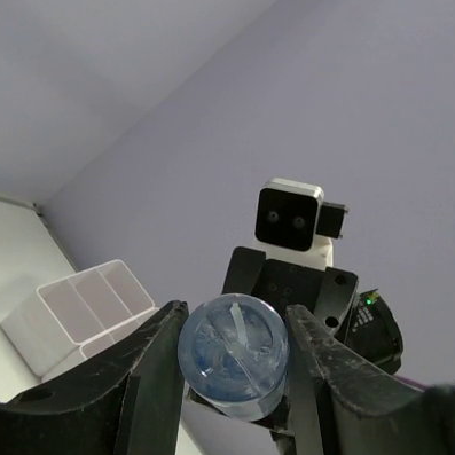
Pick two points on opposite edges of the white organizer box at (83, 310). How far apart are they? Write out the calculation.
Actual span ≈ 19.7 cm
Edges: (18, 351), (135, 279)
Apparent span = √((135 - 18)² + (351 - 279)²) = 137 px
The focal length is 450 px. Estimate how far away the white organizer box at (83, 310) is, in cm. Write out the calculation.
Depth = focal length · actual span / apparent span = 450 · 19.7 / 137 = 64.7 cm
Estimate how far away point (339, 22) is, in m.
0.872
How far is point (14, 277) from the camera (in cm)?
68.2
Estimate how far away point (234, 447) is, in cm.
85.5
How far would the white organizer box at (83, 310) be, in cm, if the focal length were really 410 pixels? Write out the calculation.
Depth = focal length · actual span / apparent span = 410 · 19.7 / 137 = 59.0 cm
